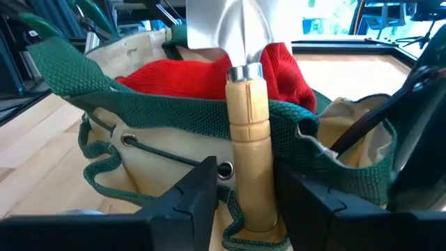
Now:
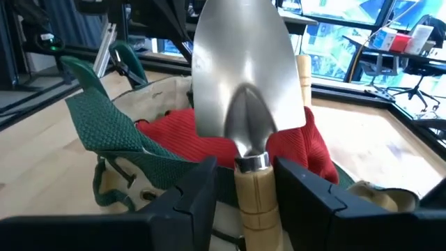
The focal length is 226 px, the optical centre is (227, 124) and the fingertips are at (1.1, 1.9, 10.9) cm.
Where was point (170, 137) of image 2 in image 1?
[145, 87]
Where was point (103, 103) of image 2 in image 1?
[66, 48]
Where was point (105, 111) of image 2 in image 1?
[69, 55]
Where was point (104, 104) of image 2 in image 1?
[67, 49]
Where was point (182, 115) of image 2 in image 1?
[155, 64]
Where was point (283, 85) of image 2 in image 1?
out of view
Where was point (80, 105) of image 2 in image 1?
[42, 52]
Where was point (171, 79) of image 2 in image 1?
[143, 34]
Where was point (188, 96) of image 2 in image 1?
[164, 49]
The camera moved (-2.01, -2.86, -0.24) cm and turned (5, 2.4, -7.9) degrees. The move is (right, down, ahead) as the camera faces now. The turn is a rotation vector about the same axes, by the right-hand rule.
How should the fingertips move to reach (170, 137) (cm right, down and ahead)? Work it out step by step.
Match in image 1: (145, 87)
Lens distortion: small
Without the rotation = (145, 87) rotated by (-5, -2.4, 7.9) degrees = (140, 95)
Disparity in y = 95 - 137 = -42 px
Pixels from centre = 95 - 124 = -29 px
Depth = (focal length * move down - pixels from centre * move ahead) / disparity = (226 * (-2.86) - (-29) * (-0.24)) / (-42) = (-646.36 - 6.96) / (-42) = -653.32 / (-42) = 15.6 cm
Right of the camera = (x - centre x) * depth / focal length = (170 - 227) * 15.6 / 226 = -3.9 cm
Down from the camera = (y - centre y) * depth / focal length = (137 - 124) * 15.6 / 226 = 0.9 cm
Offset = (right, down, depth) - fingertips = (-3.9, 0.9, 15.6) - (1.1, 1.9, 10.9) = (-5.0, -1.0, 4.7) cm
Between the fingers? no
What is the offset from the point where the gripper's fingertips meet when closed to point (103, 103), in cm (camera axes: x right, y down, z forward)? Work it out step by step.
Match in image 1: (66, 48)
Lens distortion: small
Without the rotation = (66, 48) rotated by (-5, -2.4, 7.9) degrees = (67, 46)
Disparity in y = 46 - 103 = -57 px
Pixels from centre = 46 - 124 = -78 px
Depth = (focal length * move down - pixels from centre * move ahead) / disparity = (226 * (-2.86) - (-78) * (-0.24)) / (-57) = (-646.36 - 18.72) / (-57) = -665.08 / (-57) = 11.7 cm
Right of the camera = (x - centre x) * depth / focal length = (103 - 227) * 11.7 / 226 = -6.4 cm
Down from the camera = (y - centre y) * depth / focal length = (103 - 124) * 11.7 / 226 = -1.1 cm
Offset = (right, down, depth) - fingertips = (-6.4, -1.1, 11.7) - (1.1, 1.9, 10.9) = (-7.5, -3.0, 0.8) cm
Between the fingers? no
